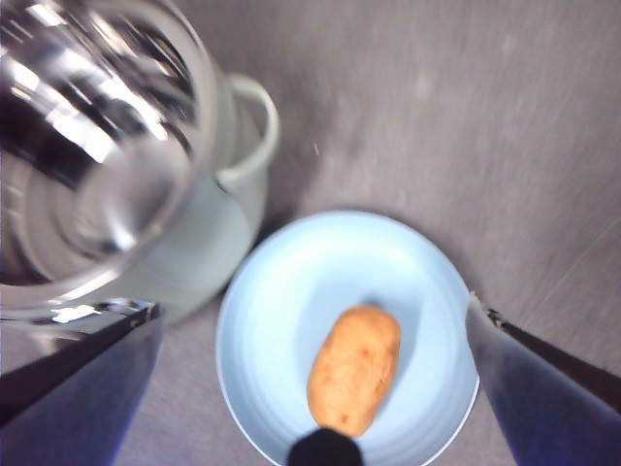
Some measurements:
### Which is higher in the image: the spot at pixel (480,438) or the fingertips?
the fingertips

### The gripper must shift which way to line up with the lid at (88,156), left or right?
left

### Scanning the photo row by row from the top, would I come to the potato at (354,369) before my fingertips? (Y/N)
N

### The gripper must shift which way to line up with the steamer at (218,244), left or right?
left

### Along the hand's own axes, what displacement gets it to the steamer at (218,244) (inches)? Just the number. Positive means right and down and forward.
[-2.8, 2.0, 6.9]

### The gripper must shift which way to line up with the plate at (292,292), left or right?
left

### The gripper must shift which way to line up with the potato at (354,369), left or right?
right

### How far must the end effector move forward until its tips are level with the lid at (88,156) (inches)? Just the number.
11.1

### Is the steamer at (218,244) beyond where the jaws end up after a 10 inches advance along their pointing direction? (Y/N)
N

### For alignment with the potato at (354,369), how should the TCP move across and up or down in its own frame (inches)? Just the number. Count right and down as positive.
[1.0, 4.8]

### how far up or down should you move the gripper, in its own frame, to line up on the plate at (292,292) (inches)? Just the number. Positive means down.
4.3

